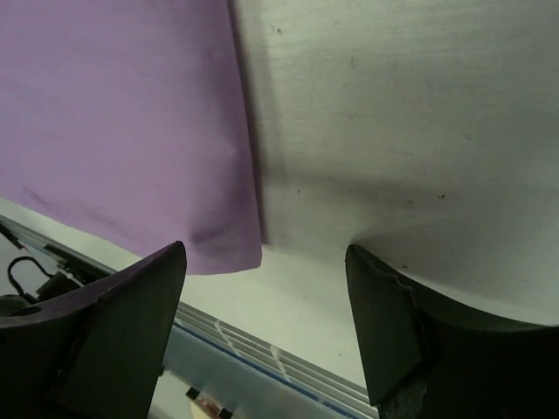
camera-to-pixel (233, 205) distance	0.158 metres.
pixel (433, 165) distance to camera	0.100 metres.
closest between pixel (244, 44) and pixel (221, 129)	Pixel (244, 44).
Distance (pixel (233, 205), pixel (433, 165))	0.089 metres.
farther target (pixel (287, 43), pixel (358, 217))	Pixel (358, 217).
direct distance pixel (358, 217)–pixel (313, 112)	0.046 metres.
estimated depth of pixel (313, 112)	0.110 metres.
